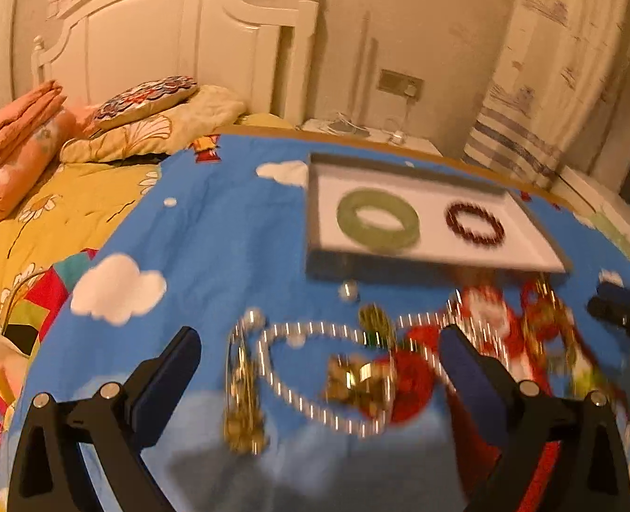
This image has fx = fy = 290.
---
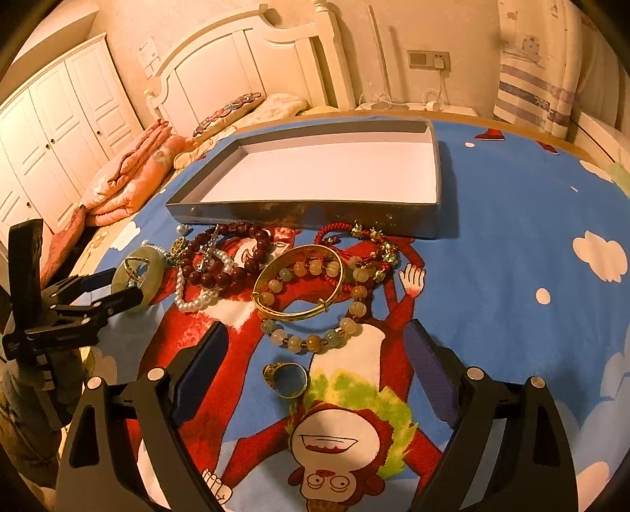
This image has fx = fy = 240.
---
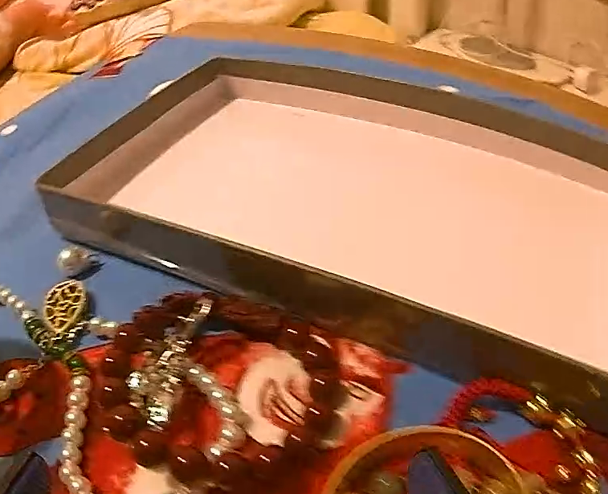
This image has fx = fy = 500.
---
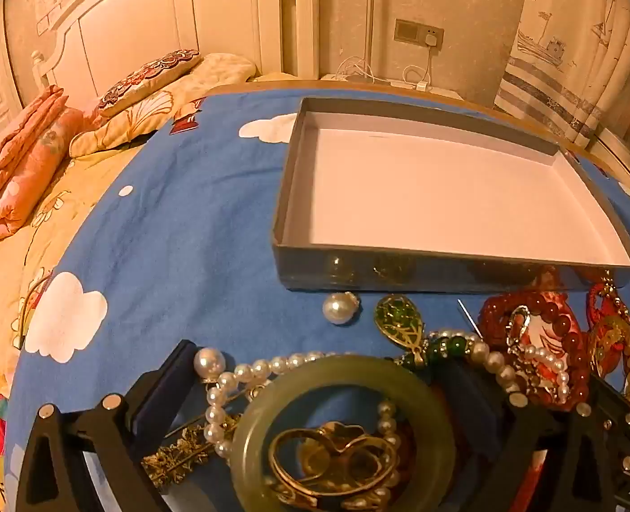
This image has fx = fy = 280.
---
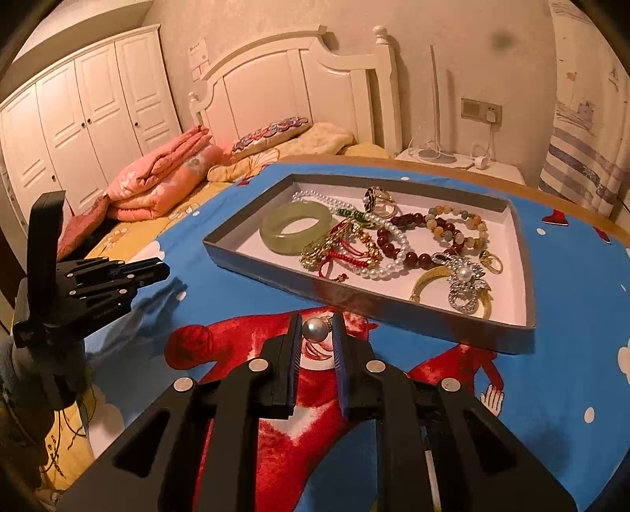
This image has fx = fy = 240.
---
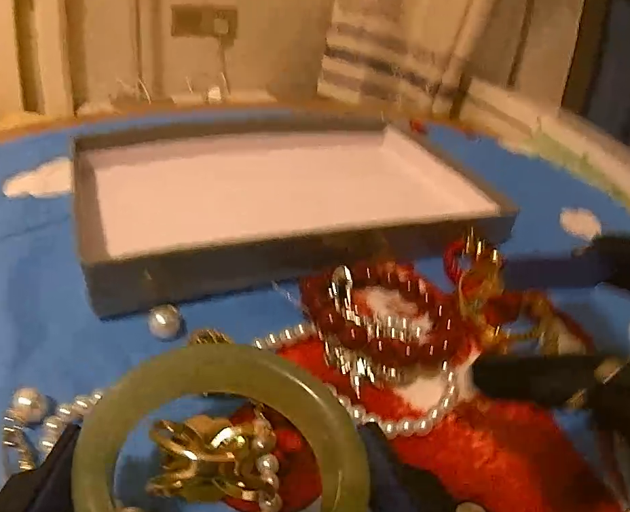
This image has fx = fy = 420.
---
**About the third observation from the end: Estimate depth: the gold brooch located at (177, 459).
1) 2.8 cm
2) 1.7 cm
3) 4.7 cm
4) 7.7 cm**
4) 7.7 cm

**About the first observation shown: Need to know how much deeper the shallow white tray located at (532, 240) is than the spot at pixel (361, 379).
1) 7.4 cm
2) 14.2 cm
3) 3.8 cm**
2) 14.2 cm

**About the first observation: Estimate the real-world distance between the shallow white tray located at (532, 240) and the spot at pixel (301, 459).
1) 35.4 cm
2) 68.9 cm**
1) 35.4 cm

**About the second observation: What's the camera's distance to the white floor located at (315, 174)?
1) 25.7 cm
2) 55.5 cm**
1) 25.7 cm

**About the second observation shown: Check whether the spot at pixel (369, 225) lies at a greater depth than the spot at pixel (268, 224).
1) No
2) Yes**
1) No

